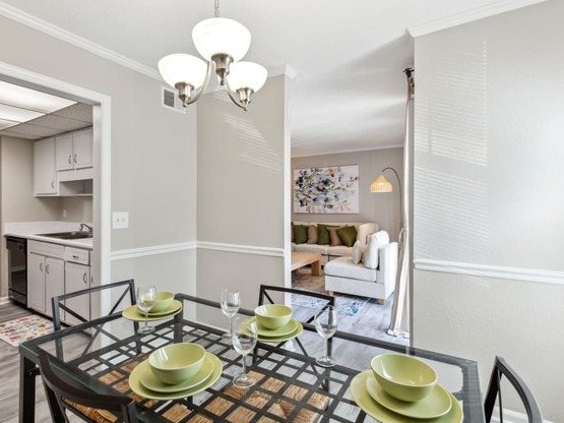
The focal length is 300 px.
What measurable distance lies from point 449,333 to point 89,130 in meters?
3.97

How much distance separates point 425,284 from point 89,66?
2.77 meters

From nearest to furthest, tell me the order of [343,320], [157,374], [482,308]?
1. [157,374]
2. [482,308]
3. [343,320]

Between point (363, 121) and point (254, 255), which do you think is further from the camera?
point (363, 121)

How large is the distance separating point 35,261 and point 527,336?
4593mm

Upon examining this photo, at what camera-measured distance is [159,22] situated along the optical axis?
1878 millimetres

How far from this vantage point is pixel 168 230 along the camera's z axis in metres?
2.75

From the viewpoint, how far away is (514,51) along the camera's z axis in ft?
5.82

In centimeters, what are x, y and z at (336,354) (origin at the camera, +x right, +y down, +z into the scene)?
(24, 63, 135)

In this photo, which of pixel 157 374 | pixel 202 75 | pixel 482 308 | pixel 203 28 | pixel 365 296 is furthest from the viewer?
pixel 365 296

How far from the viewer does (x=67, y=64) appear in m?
2.01

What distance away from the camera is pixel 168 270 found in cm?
273

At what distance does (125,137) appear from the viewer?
237 centimetres

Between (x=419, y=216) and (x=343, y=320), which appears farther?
(x=343, y=320)

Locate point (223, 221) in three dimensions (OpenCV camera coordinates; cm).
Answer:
(-57, 9, 287)

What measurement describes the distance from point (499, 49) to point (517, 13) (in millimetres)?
194

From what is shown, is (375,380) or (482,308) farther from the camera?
(482,308)

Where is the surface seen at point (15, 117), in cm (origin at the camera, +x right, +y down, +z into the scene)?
(-286, -101, 312)

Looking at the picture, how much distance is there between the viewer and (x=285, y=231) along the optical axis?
2562mm

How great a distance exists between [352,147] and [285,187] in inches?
167

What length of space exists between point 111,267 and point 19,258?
7.81 ft

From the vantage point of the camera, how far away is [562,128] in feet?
5.50

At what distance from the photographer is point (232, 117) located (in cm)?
278
